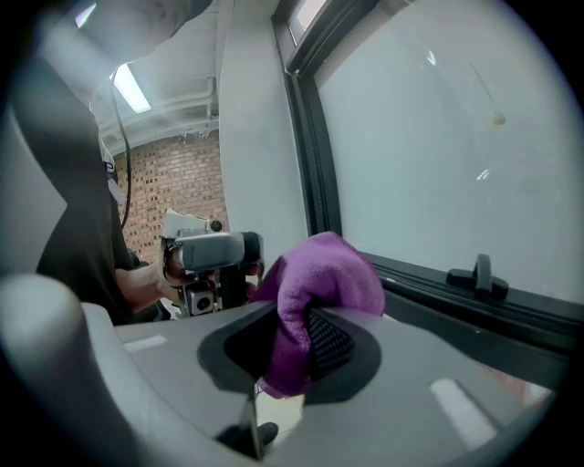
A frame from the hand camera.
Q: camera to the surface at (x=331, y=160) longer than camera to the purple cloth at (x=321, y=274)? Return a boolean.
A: true
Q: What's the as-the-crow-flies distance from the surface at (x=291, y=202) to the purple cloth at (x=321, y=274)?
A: 0.450 m
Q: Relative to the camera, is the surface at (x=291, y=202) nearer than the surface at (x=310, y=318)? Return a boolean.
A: false
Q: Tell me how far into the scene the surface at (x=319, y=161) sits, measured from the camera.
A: 0.440 m
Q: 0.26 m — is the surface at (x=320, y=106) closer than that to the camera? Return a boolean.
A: false
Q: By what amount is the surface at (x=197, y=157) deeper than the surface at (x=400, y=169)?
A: 1.176 m
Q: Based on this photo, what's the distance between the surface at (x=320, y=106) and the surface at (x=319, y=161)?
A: 0.250 m
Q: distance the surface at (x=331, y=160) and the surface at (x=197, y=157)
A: 1.831 m
